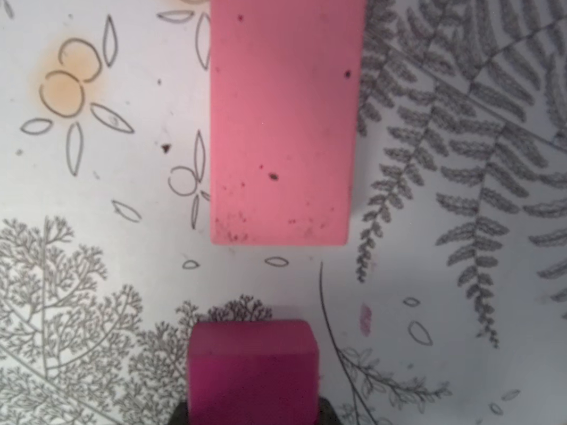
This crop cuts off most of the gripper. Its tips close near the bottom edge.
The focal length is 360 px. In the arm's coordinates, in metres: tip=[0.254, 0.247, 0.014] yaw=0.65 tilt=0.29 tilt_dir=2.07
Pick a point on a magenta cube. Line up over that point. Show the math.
Magenta cube: at (252, 381)
Going straight down, the gripper lands at: (251, 421)
Error right in the picture ≈ 0.000 m
Error up in the picture ≈ 0.019 m
Picture right, in the arm's axes = (cos(yaw), sin(yaw)) = (cos(0.65), sin(0.65)) = (0.796, 0.605)
Picture up, in the arm's axes = (-sin(yaw), cos(yaw)) = (-0.605, 0.796)
Move = error right × picture right + error up × picture up = 0.000 × (0.796, 0.605) + 0.019 × (-0.605, 0.796) = (-0.011, 0.015) m
Goal = tip + move = (0.254, 0.247) + (-0.011, 0.015) = (0.243, 0.262) m
Distance to move = √((-0.011)² + 0.015²) = 0.019 m
Already lined up (within 0.02 m)? 0.019 < 0.02, so yes
